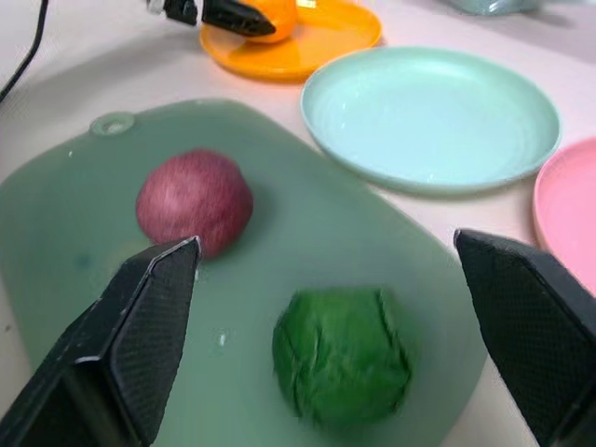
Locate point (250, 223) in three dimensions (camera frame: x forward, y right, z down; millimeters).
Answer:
(233, -27, 0)

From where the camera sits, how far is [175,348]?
0.080 metres

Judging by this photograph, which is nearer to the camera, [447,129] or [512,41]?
[447,129]

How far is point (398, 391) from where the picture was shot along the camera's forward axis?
0.134m

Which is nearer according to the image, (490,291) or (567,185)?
(490,291)

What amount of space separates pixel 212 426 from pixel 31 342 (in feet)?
0.352

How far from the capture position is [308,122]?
28.7 cm

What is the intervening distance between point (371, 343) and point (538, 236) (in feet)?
0.476

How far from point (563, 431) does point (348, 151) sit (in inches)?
9.25

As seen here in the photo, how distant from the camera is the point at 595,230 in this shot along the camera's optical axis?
21.8 cm

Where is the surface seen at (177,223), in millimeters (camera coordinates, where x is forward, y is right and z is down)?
(186, -59, 0)

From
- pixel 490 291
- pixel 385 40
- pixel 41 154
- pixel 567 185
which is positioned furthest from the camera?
pixel 385 40

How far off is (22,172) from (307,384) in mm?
272

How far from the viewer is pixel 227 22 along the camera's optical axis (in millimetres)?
379

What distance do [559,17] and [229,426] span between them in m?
0.595

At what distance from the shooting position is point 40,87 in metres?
0.368

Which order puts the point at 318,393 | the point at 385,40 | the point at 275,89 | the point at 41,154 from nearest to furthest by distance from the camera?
the point at 318,393, the point at 41,154, the point at 275,89, the point at 385,40

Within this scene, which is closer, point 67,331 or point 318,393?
point 67,331

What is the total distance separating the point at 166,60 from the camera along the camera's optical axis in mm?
403

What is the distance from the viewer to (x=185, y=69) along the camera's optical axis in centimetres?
38.6

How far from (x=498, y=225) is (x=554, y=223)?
0.031 m

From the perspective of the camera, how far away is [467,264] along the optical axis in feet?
0.311

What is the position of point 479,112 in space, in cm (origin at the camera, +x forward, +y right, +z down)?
(31.1, 15.8, -9.5)
